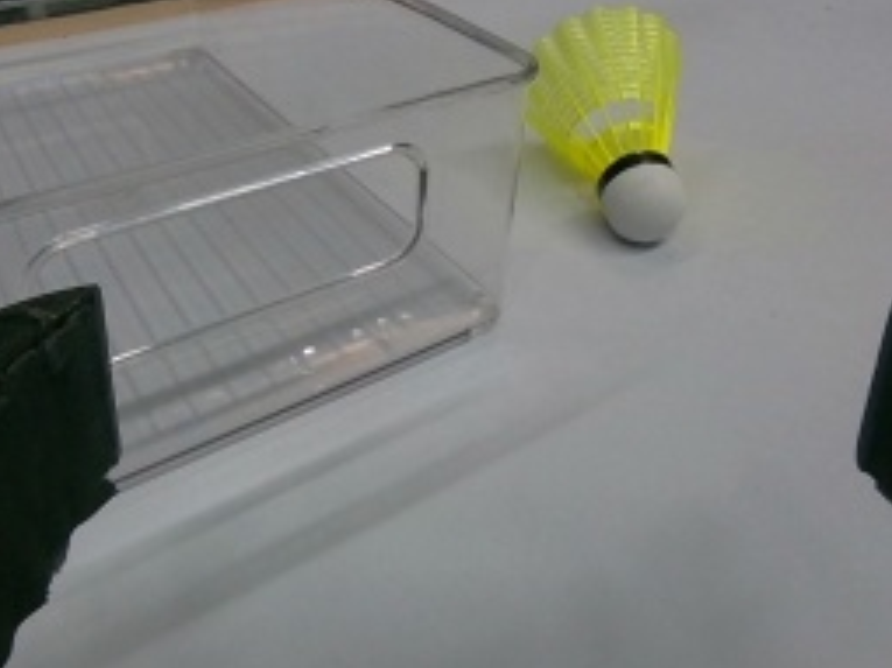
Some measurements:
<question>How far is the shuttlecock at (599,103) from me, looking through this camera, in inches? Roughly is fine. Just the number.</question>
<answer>11</answer>
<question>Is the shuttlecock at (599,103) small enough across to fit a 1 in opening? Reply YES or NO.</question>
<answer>NO</answer>
